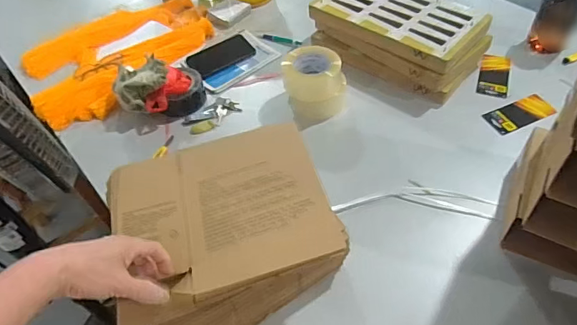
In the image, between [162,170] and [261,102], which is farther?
[261,102]

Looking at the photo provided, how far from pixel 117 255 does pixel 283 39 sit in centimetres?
76.6

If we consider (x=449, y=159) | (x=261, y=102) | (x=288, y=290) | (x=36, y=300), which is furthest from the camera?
(x=261, y=102)

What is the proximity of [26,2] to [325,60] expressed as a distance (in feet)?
4.007

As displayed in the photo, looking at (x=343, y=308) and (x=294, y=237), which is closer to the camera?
(x=294, y=237)

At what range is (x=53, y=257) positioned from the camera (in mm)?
409

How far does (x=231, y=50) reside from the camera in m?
1.056

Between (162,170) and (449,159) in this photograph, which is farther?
(449,159)

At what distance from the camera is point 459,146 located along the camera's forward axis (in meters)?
0.820

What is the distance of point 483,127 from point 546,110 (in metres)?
0.146

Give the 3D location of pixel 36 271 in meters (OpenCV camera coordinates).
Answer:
(-0.220, 0.096, 0.387)

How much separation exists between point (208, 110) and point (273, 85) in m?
0.160

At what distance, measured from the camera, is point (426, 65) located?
847 millimetres

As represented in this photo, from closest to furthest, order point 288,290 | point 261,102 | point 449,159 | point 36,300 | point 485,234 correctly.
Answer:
point 36,300 < point 288,290 < point 485,234 < point 449,159 < point 261,102

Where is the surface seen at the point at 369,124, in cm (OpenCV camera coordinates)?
(17.4, -8.2, 87.0)

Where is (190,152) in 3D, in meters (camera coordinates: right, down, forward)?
(-0.148, -0.015, 0.648)

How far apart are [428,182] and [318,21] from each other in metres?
0.484

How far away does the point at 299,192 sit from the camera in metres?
0.571

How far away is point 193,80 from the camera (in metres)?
0.938

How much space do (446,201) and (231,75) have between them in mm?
577

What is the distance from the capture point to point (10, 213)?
827mm

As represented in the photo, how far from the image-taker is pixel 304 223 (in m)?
0.536

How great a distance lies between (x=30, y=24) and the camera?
154.4 centimetres
